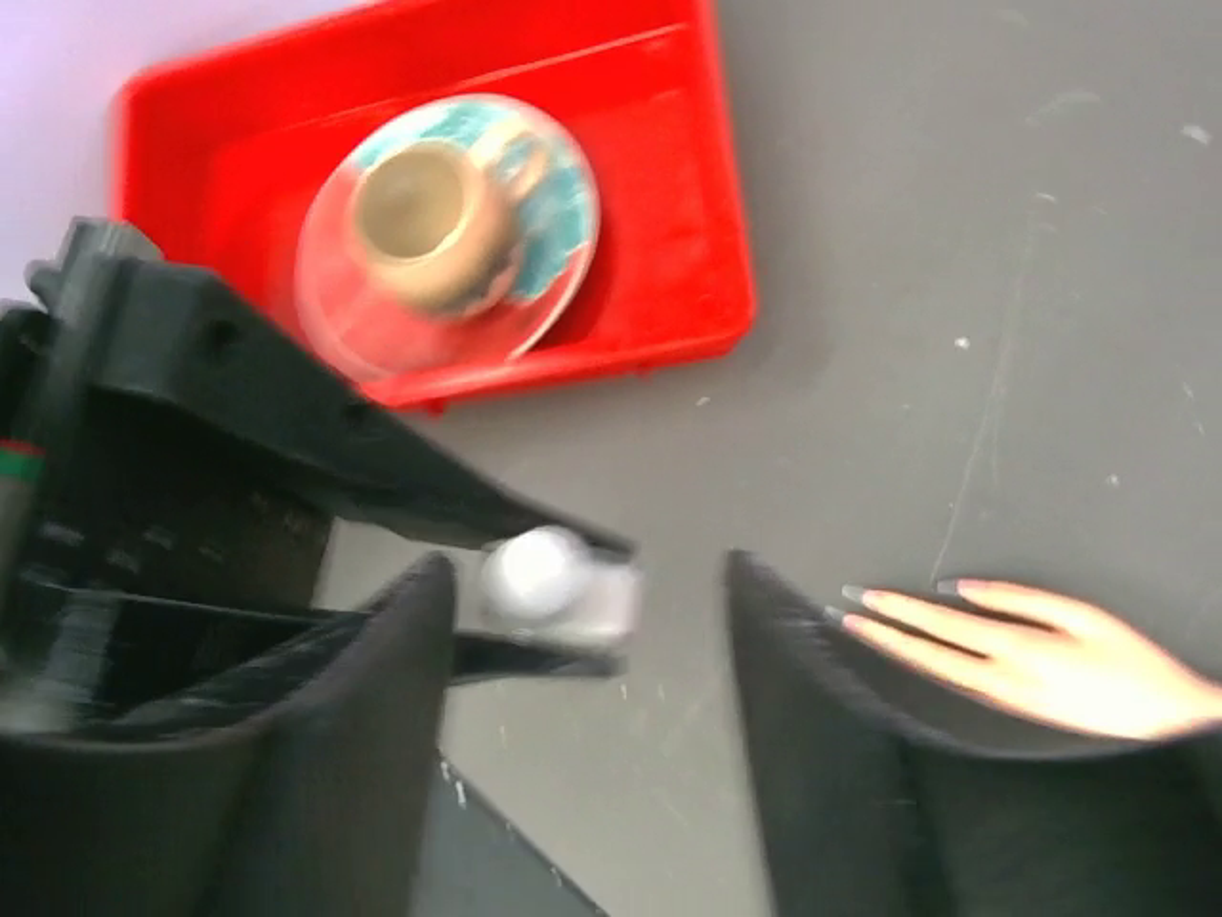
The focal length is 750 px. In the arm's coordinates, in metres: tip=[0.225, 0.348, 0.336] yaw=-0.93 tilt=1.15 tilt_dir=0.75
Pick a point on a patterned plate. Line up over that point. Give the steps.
Patterned plate: at (358, 329)
Spot straight below the gripper: (604, 572)
Error right in the picture ~ -0.244 m
Error up in the picture ~ 0.211 m
Picture right, in the arm's axes = (cos(yaw), sin(yaw)) = (cos(-0.93), sin(-0.93)) = (0.598, -0.802)
Picture up, in the arm's axes = (-sin(yaw), cos(yaw)) = (0.802, 0.598)
Move = error right * picture right + error up * picture up = -0.244 * (0.598, -0.802) + 0.211 * (0.802, 0.598) = (0.023, 0.322) m
Target = tip + move = (0.225, 0.348) + (0.023, 0.322) = (0.248, 0.670) m
Length of the move = sqrt(0.023**2 + 0.322**2) = 0.323 m
Lined up already (within 0.02 m)? 0.323 >= 0.02, so no
